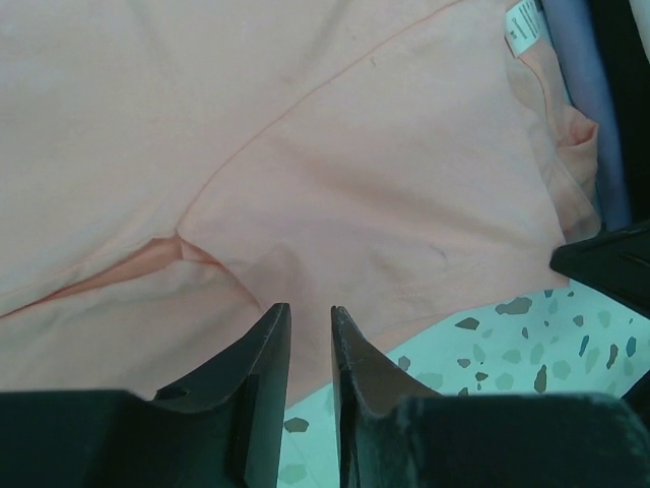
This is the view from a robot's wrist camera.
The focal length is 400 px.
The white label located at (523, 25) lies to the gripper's right.
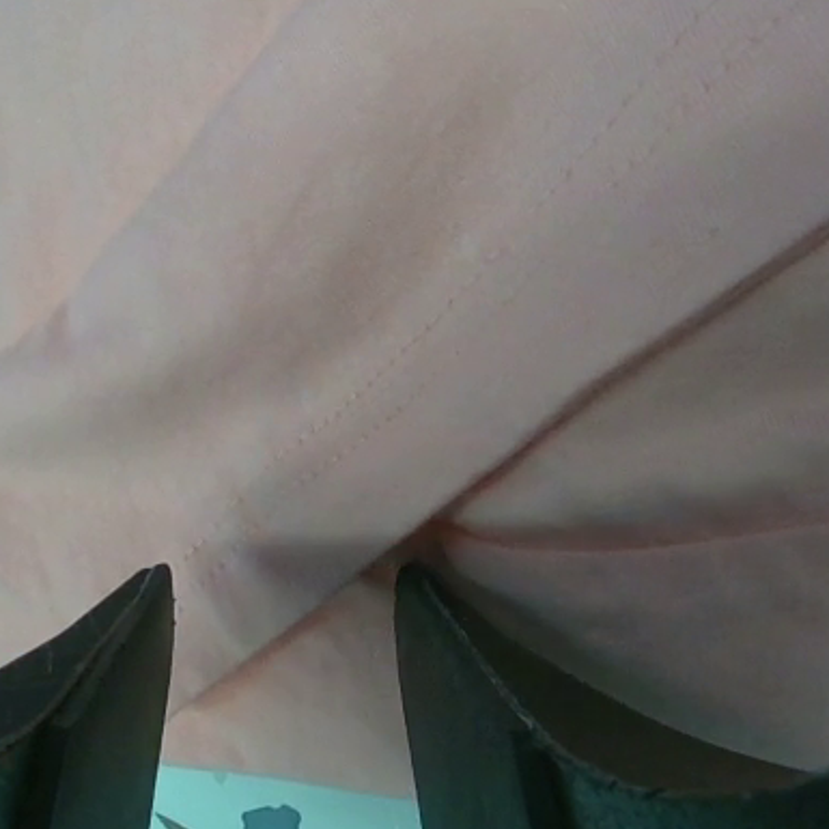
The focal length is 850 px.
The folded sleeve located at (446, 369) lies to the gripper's right.
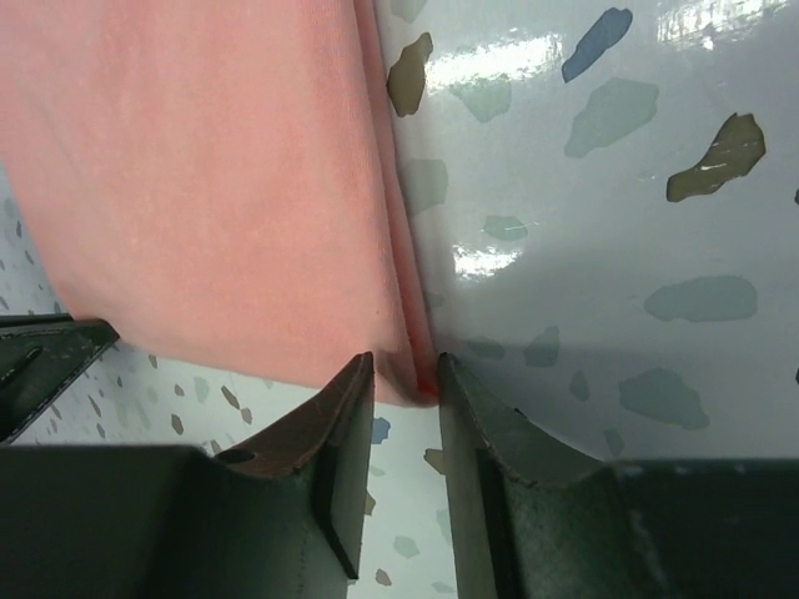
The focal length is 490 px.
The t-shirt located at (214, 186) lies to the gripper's left.
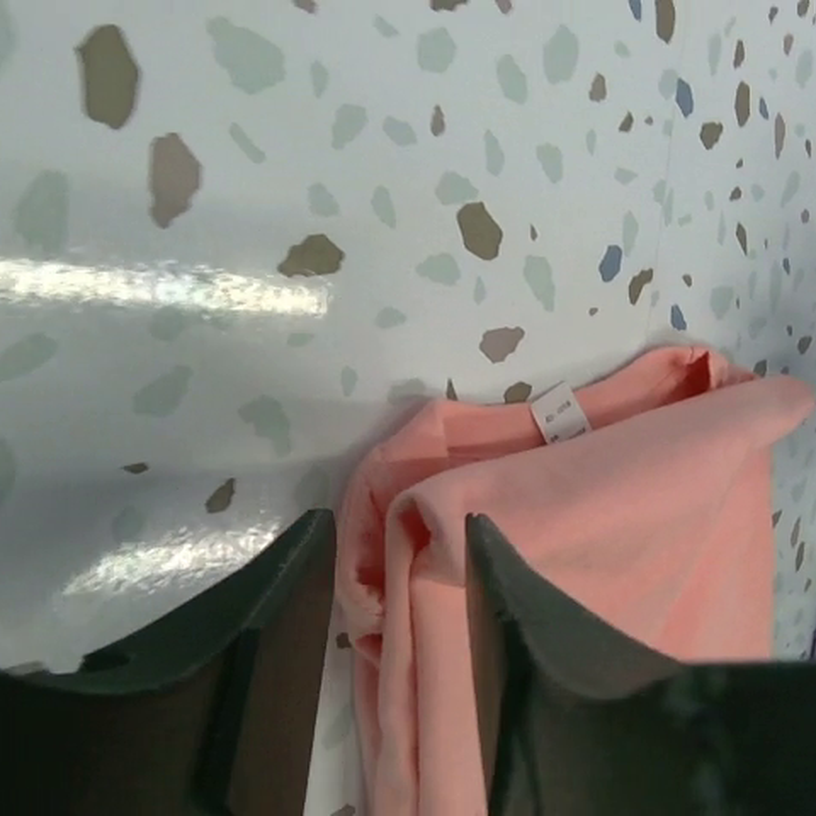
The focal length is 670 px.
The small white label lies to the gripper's right.
